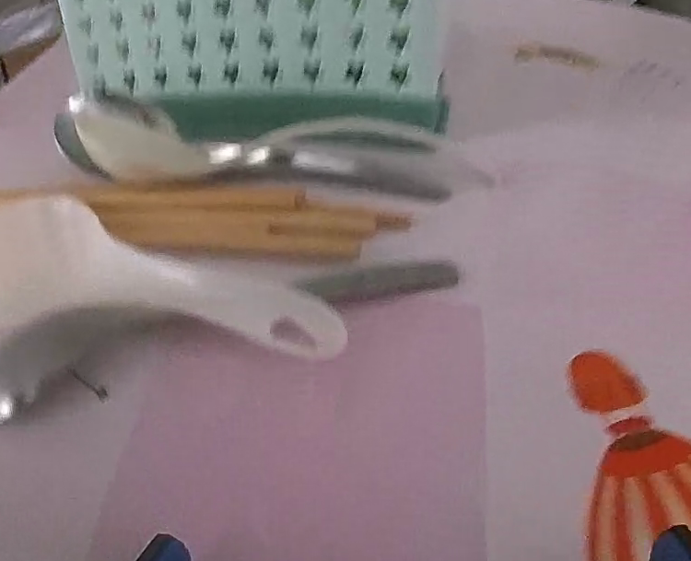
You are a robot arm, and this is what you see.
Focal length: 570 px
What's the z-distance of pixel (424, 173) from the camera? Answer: Roughly 24.1 cm.
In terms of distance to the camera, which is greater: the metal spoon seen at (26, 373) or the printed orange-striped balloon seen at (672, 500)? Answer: The metal spoon.
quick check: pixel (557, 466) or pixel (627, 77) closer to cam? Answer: Pixel (557, 466).
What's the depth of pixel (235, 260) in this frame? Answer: Roughly 20.3 cm.
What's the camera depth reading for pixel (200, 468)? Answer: Roughly 14.4 cm.
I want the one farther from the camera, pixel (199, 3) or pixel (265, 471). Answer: Pixel (199, 3).
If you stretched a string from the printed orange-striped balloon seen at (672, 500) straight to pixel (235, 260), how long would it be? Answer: Roughly 16.2 cm.
